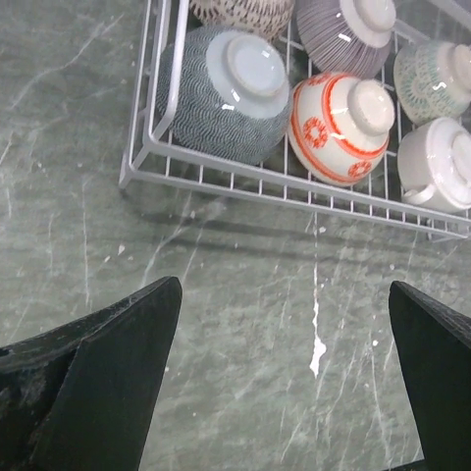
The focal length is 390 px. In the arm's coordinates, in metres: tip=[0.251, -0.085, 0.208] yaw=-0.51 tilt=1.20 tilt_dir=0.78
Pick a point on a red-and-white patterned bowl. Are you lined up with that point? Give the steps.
Red-and-white patterned bowl: at (342, 115)
Spot straight below the gripper: (152, 308)
Offset right in the picture ≈ 0.119 m
Offset up in the picture ≈ 0.164 m
Picture right, in the arm's axes = (cos(yaw), sin(yaw)) = (cos(-0.51), sin(-0.51)) = (0.873, -0.488)
Picture up, in the arm's axes = (-sin(yaw), cos(yaw)) = (0.488, 0.873)
Move = offset right × picture right + offset up × picture up = 0.119 × (0.873, -0.488) + 0.164 × (0.488, 0.873) = (0.184, 0.085) m
Target = tip + move = (0.251, -0.085) + (0.184, 0.085) = (0.435, 0.000) m
Length of the move = √(0.184² + 0.085²) = 0.203 m
Lined up (within 0.02 m)? 0.203 ≥ 0.02, so no
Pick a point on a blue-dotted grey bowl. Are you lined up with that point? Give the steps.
Blue-dotted grey bowl: at (234, 108)
Spot straight below the gripper: (152, 308)
Offset right in the picture ≈ 0.019 m
Offset up in the picture ≈ 0.137 m
Picture right, in the arm's axes = (cos(yaw), sin(yaw)) = (cos(-0.51), sin(-0.51)) = (0.873, -0.488)
Picture up, in the arm's axes = (-sin(yaw), cos(yaw)) = (0.488, 0.873)
Move = offset right × picture right + offset up × picture up = 0.019 × (0.873, -0.488) + 0.137 × (0.488, 0.873) = (0.083, 0.110) m
Target = tip + move = (0.251, -0.085) + (0.083, 0.110) = (0.334, 0.025) m
Length of the move = √(0.083² + 0.110²) = 0.138 m
Lined up (within 0.02 m)? 0.138 ≥ 0.02, so no
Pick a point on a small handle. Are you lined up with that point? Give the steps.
Small handle: at (412, 196)
Spot straight below the gripper: (152, 308)
Offset right in the picture ≈ 0.237 m
Offset up in the picture ≈ 0.121 m
Picture right, in the arm's axes = (cos(yaw), sin(yaw)) = (cos(-0.51), sin(-0.51)) = (0.873, -0.488)
Picture up, in the arm's axes = (-sin(yaw), cos(yaw)) = (0.488, 0.873)
Move = offset right × picture right + offset up × picture up = 0.237 × (0.873, -0.488) + 0.121 × (0.488, 0.873) = (0.266, -0.010) m
Target = tip + move = (0.251, -0.085) + (0.266, -0.010) = (0.517, -0.095) m
Length of the move = √(0.266² + (-0.010)²) = 0.266 m
Lined up (within 0.02 m)? 0.266 ≥ 0.02, so no
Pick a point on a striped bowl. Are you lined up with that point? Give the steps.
Striped bowl: at (344, 34)
Spot straight below the gripper: (152, 308)
Offset right in the picture ≈ 0.132 m
Offset up in the picture ≈ 0.258 m
Picture right, in the arm's axes = (cos(yaw), sin(yaw)) = (cos(-0.51), sin(-0.51)) = (0.873, -0.488)
Picture up, in the arm's axes = (-sin(yaw), cos(yaw)) = (0.488, 0.873)
Move = offset right × picture right + offset up × picture up = 0.132 × (0.873, -0.488) + 0.258 × (0.488, 0.873) = (0.241, 0.161) m
Target = tip + move = (0.251, -0.085) + (0.241, 0.161) = (0.492, 0.076) m
Length of the move = √(0.241² + 0.161²) = 0.290 m
Lined up (within 0.02 m)? 0.290 ≥ 0.02, so no
